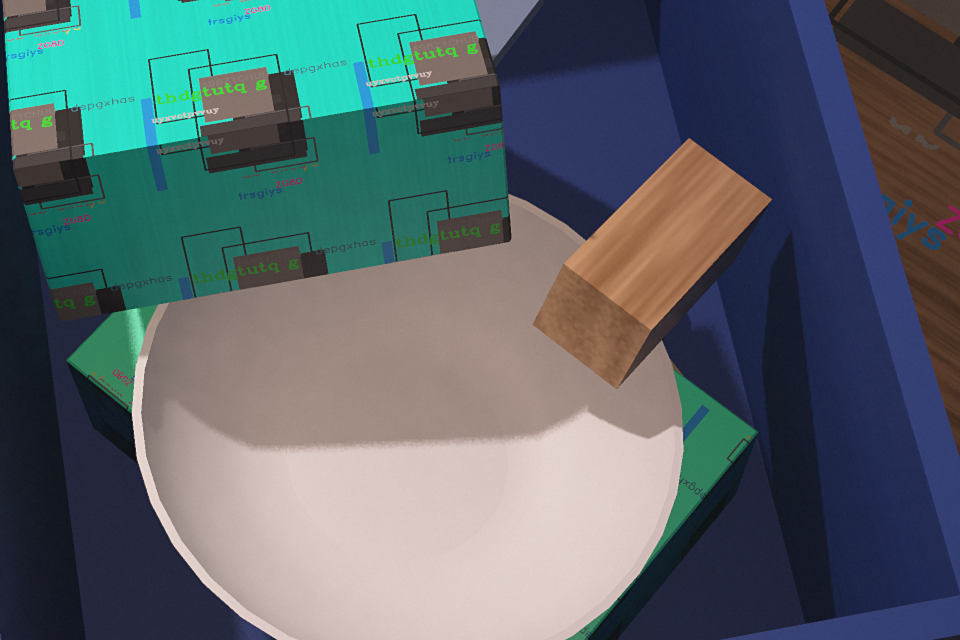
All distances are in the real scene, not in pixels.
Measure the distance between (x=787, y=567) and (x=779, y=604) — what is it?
0.016m

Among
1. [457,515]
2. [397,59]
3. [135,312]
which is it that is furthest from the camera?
[135,312]

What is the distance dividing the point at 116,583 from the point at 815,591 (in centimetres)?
27.2

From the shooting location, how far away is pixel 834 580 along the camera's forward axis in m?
0.812

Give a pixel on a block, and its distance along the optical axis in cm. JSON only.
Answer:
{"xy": [650, 262], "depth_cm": 74.3}

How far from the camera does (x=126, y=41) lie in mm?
724

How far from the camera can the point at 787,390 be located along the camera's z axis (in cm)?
83.6

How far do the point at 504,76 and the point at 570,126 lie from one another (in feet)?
0.123

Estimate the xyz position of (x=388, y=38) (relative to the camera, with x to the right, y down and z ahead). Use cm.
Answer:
(-2.9, -9.0, 71.7)

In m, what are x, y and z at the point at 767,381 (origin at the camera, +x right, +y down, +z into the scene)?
(0.112, 0.024, 0.868)

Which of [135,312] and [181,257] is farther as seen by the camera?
[135,312]

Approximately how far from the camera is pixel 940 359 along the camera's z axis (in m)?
0.924

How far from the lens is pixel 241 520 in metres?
0.753

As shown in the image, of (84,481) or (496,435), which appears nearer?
(496,435)

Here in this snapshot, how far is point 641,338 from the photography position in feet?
2.397

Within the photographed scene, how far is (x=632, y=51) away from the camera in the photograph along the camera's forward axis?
3.205 ft

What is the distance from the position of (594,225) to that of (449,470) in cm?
19.5

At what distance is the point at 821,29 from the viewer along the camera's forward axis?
0.731m
